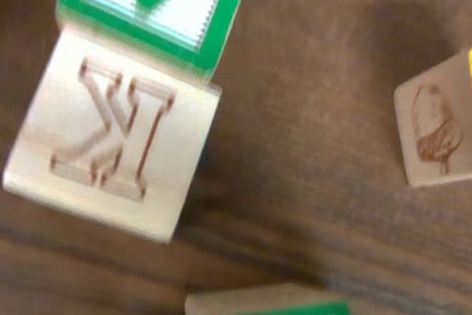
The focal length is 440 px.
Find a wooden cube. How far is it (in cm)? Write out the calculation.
Location: (112, 137)
Opposite edges: (32, 105), (196, 164)
Span in the image = √((196 − 32)² + (164 − 105)²) = 174 px
True span ≈ 3.1 cm
Depth = focal length × true span / span in the image = 440 × 3.1 / 174 = 7.8 cm
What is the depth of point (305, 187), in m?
0.126
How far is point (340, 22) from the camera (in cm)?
13.3
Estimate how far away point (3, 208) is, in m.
0.103
